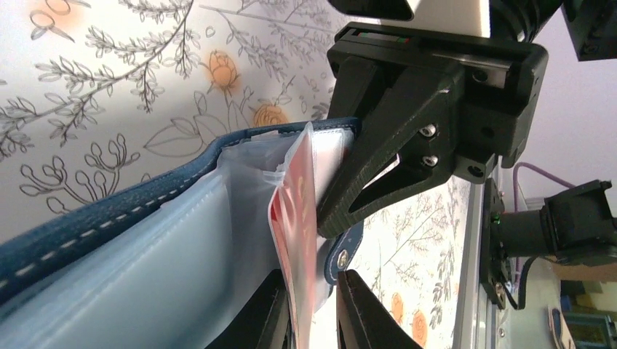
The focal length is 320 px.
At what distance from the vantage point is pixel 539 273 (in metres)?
0.681

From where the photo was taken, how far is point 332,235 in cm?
14.0

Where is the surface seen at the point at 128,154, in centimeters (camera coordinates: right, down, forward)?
(-6.8, -0.7, 11.8)

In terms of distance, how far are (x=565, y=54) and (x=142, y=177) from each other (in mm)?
692

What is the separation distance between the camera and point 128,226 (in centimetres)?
6.5

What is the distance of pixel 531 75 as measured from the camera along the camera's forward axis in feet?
0.382

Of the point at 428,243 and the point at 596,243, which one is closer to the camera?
the point at 428,243

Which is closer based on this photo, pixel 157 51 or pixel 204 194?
pixel 204 194

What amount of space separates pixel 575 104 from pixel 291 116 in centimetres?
65.1

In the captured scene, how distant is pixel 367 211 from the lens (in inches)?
5.83

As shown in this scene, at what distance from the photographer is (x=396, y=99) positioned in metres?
0.130

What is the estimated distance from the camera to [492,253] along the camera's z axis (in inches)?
16.09

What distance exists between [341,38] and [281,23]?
0.192 feet

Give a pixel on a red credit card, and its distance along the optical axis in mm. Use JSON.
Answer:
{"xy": [291, 225], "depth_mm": 92}

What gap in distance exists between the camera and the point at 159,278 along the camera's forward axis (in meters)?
0.064

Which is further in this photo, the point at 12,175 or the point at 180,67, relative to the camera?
the point at 180,67

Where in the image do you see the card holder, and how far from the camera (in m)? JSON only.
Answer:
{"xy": [109, 218], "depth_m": 0.062}

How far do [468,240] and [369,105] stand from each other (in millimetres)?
319

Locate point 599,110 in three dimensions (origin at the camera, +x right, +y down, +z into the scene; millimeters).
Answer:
(536, -116, 577)
